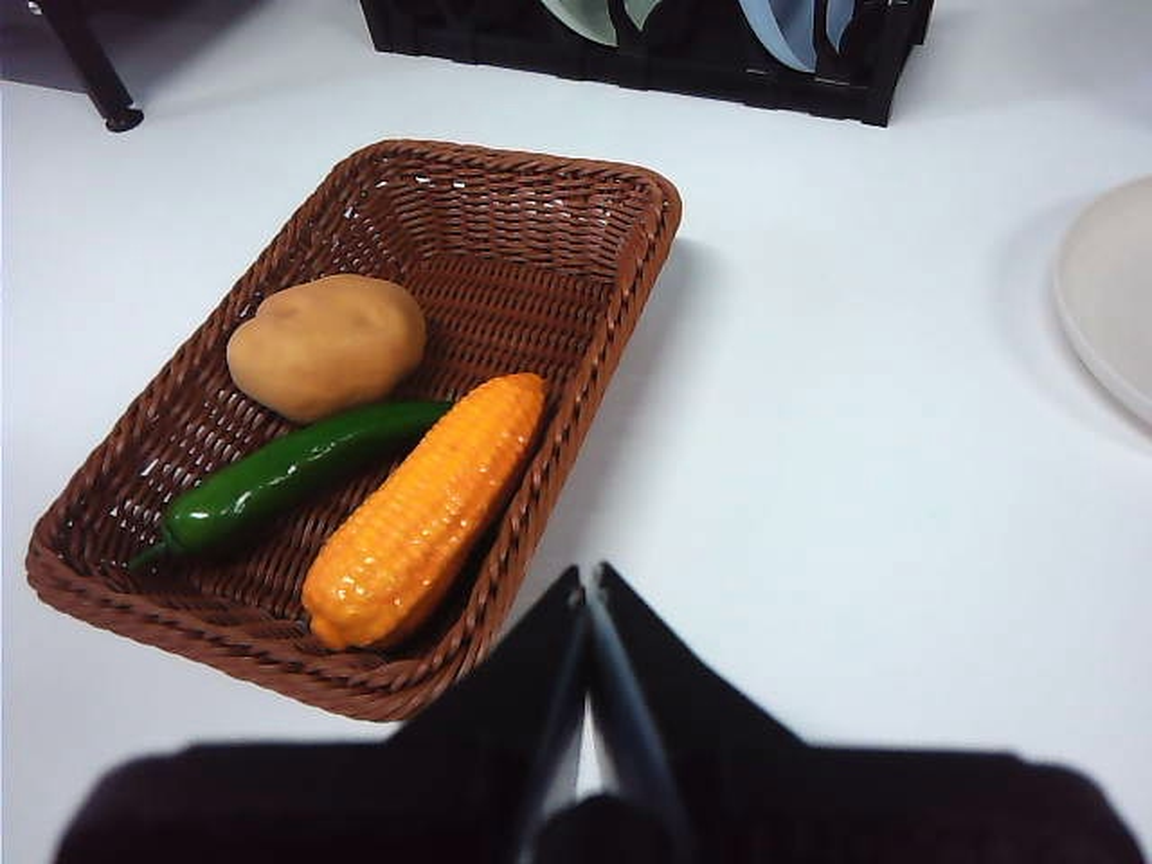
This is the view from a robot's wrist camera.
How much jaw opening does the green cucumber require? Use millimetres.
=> 28 mm
